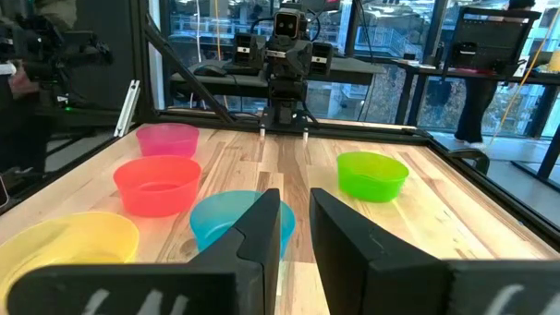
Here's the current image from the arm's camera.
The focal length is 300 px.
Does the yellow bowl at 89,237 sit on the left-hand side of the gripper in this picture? Yep
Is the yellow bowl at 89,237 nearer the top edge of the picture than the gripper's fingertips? Nope.
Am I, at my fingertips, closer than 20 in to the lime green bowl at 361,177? Yep
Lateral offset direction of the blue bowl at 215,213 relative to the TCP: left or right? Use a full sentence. Measured against the claw, the blue bowl at 215,213 lies left.
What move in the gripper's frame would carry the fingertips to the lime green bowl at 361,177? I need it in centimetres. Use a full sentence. Using the gripper's own axes, the move from the fingertips to the lime green bowl at 361,177 is 13.3 cm right, 15.1 cm down and 33.1 cm forward.
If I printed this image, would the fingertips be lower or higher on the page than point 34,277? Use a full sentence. In the image, the fingertips appear higher than point 34,277.
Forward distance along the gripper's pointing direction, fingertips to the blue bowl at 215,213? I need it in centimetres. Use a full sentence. The approach depth from the fingertips to the blue bowl at 215,213 is about 22.9 cm.
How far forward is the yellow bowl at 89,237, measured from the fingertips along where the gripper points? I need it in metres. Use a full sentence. The gripper's remaining advance to be level with the yellow bowl at 89,237 is 0.176 m.
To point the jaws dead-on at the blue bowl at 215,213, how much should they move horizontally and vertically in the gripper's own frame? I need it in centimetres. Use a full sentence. To line the gripper up with the blue bowl at 215,213 in its own frame, it should move 7.9 cm left and 15.2 cm down.
